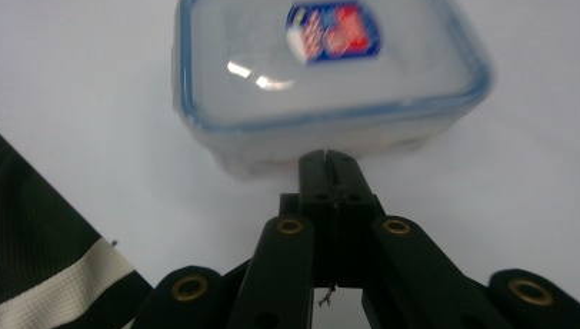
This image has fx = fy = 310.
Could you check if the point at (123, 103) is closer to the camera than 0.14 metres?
No
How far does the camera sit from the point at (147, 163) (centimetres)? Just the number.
16.0
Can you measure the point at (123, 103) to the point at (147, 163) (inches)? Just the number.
1.7
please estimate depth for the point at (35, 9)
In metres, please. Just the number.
0.206
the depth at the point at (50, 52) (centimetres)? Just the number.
19.0
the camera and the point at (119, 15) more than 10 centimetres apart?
Yes
